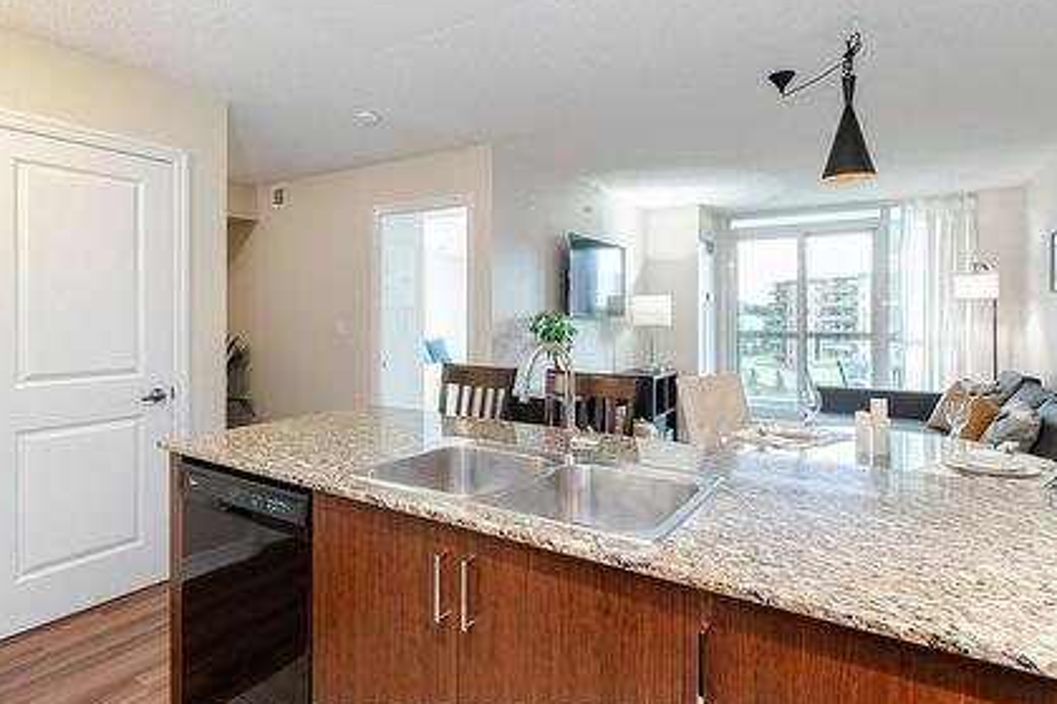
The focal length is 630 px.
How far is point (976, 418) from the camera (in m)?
3.826
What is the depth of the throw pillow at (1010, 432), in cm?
314.5
